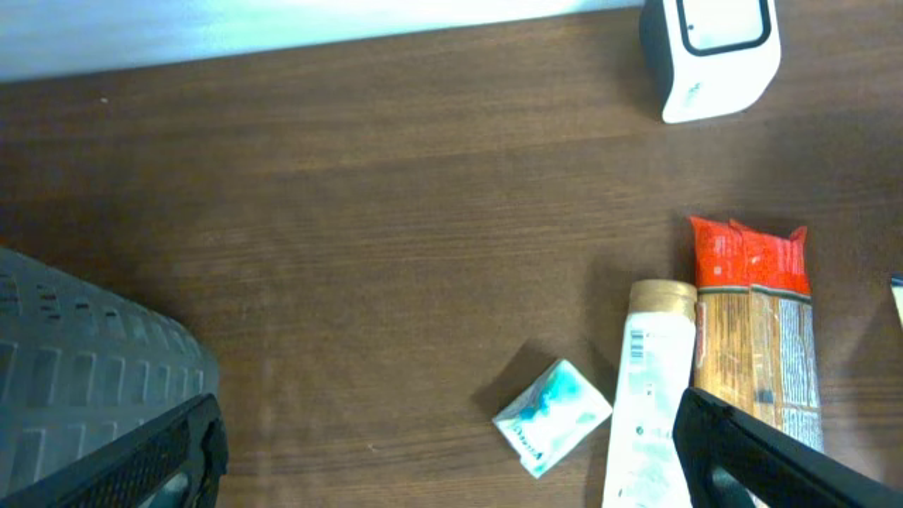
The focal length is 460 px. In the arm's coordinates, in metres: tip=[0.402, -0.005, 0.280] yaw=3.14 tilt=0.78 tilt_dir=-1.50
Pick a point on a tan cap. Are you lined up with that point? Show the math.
Tan cap: at (656, 295)
Spot straight below the gripper: (478, 410)
Error right in the picture ≈ 0.137 m
Error up in the picture ≈ 0.084 m
Picture right, in the arm's axes = (cos(yaw), sin(yaw)) = (cos(3.14), sin(3.14)) = (-1.000, 0.002)
Picture up, in the arm's axes = (-sin(yaw), cos(yaw)) = (-0.002, -1.000)
Move = error right · picture right + error up · picture up = 0.137 · (-1.000, 0.002) + 0.084 · (-0.002, -1.000) = (-0.137, -0.084) m
Target = tip + move = (0.402, -0.005) + (-0.137, -0.084) = (0.265, -0.089) m
Distance to move = √((-0.137)² + (-0.084)²) = 0.161 m
Lined up (within 0.02 m)? 0.161 ≥ 0.02, so no
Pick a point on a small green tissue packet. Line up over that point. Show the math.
Small green tissue packet: at (559, 408)
Spot straight below the gripper: (478, 410)
Error right in the picture ≈ 0.060 m
Error up in the picture ≈ 0.002 m
Picture right, in the arm's axes = (cos(yaw), sin(yaw)) = (cos(3.14), sin(3.14)) = (-1.000, 0.002)
Picture up, in the arm's axes = (-sin(yaw), cos(yaw)) = (-0.002, -1.000)
Move = error right · picture right + error up · picture up = 0.060 · (-1.000, 0.002) + 0.002 · (-0.002, -1.000) = (-0.060, -0.002) m
Target = tip + move = (0.402, -0.005) + (-0.060, -0.002) = (0.342, -0.007) m
Distance to move = √((-0.060)² + (-0.002)²) = 0.060 m
Already lined up (within 0.02 m)? 0.060 ≥ 0.02, so no
